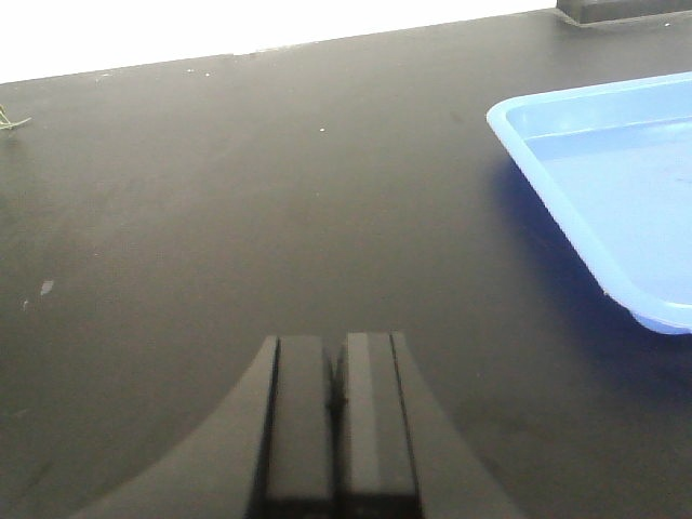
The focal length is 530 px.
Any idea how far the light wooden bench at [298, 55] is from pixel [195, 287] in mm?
Not in the image
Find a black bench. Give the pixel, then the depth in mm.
[269, 196], 425 millimeters
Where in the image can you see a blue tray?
[606, 173]
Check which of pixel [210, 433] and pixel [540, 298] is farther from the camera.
pixel [540, 298]
